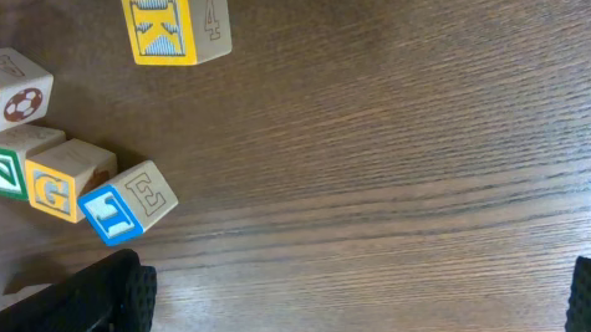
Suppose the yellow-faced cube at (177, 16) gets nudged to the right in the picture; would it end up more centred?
yes
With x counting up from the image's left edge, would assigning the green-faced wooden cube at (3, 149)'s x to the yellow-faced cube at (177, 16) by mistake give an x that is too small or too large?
too small
